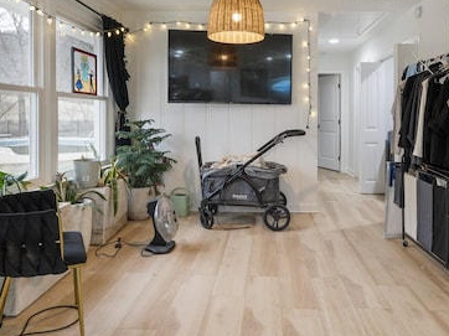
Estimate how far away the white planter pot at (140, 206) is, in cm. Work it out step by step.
Opposite edges: (141, 187), (141, 220)
Physical size ≈ 39.1 cm
Apparent size = 220 − 187 = 33 px
Focal length ≈ 340 px
Depth = focal length × physical size ÷ apparent size = 340 × 39.1 ÷ 33 = 402.8 cm
